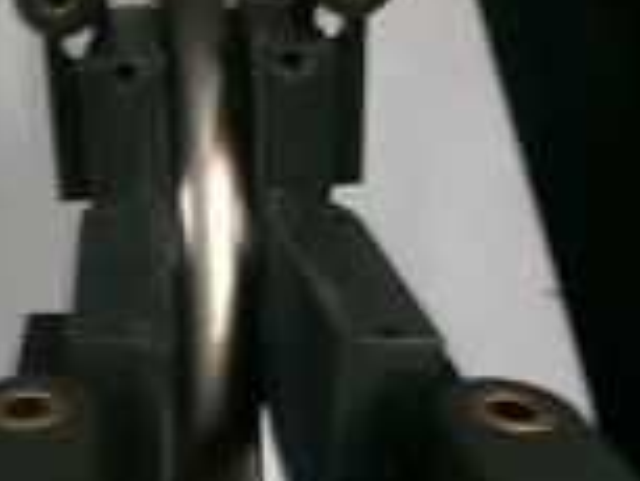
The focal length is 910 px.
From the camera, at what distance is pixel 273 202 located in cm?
9.8

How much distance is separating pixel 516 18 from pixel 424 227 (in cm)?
12.2

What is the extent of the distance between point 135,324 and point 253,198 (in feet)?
0.104

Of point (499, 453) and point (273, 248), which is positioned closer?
point (499, 453)

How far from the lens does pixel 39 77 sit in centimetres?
18.8

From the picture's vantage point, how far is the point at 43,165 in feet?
0.592

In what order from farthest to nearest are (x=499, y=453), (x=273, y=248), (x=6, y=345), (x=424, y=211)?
(x=424, y=211) > (x=6, y=345) > (x=273, y=248) > (x=499, y=453)

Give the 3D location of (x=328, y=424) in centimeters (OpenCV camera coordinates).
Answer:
(0.0, 1.5, 7.6)

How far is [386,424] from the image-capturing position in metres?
0.075

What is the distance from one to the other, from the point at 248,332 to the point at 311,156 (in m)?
0.020

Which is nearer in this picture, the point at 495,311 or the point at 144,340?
the point at 144,340

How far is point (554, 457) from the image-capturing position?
2.63 inches

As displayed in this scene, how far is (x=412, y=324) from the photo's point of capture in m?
0.076

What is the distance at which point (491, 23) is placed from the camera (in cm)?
28.2

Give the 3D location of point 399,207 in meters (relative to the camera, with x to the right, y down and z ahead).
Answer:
(0.015, -0.007, 0.189)

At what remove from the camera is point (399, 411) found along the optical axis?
0.246 feet

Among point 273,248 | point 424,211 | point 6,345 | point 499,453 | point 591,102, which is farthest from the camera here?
point 591,102

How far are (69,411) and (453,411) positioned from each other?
28mm

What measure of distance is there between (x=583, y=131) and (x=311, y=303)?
0.212m

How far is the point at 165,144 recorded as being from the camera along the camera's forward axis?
0.100 metres

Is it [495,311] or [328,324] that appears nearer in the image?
[328,324]

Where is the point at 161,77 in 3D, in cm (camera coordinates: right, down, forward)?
(-1.8, -1.8, 9.8)
